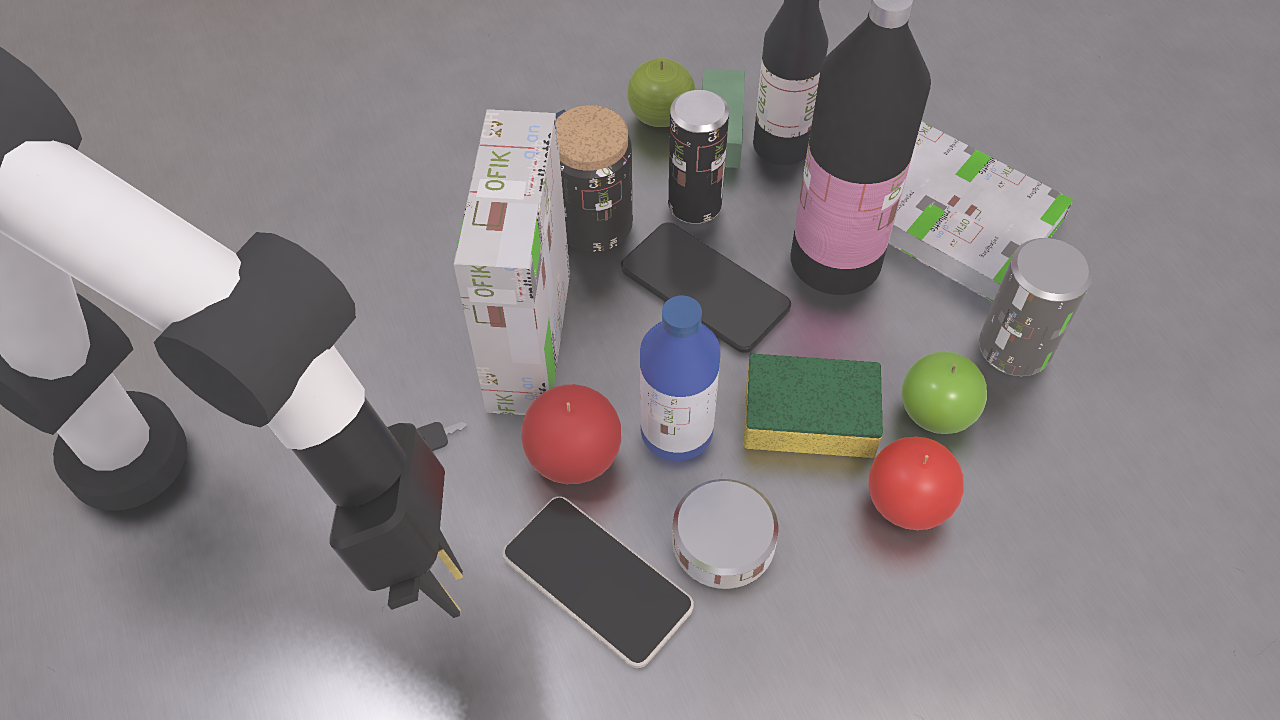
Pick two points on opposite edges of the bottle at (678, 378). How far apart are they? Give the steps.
True size ≈ 6.0 cm
Endpoints: (640, 378), (717, 378)
Size in pixels = 717 - 640 = 77 px
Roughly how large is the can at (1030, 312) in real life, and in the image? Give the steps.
True size ≈ 13.0 cm
Endpoints: (1001, 371), (1065, 242)
Size in pixels = sqrt((1065 - 1001)^2 + (371 - 242)^2) = 144 px
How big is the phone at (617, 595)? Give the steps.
True size ≈ 15.0 cm
Endpoints: (529, 521), (668, 638)
Size in pixels = sqrt((668 - 529)^2 + (638 - 521)^2) = 182 px
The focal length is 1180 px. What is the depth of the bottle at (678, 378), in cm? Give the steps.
Distance from the camera = focal length * true size / size in pixels = 1180 * 6.0 / 77 = 91.9 cm
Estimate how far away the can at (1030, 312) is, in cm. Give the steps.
Distance from the camera = focal length * true size / size in pixels = 1180 * 13.0 / 144 = 106.5 cm
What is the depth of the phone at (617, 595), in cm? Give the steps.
Distance from the camera = focal length * true size / size in pixels = 1180 * 15.0 / 182 = 97.3 cm
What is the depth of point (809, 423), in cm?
98.8
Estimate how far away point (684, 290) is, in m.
1.105
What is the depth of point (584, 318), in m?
1.098
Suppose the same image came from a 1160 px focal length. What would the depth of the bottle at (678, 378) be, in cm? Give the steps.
Distance from the camera = focal length * true size / size in pixels = 1160 * 6.0 / 77 = 90.4 cm
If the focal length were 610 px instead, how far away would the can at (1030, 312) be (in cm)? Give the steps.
Distance from the camera = focal length * true size / size in pixels = 610 * 13.0 / 144 = 55.1 cm
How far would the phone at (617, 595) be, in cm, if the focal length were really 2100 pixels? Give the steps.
Distance from the camera = focal length * true size / size in pixels = 2100 * 15.0 / 182 = 173.1 cm
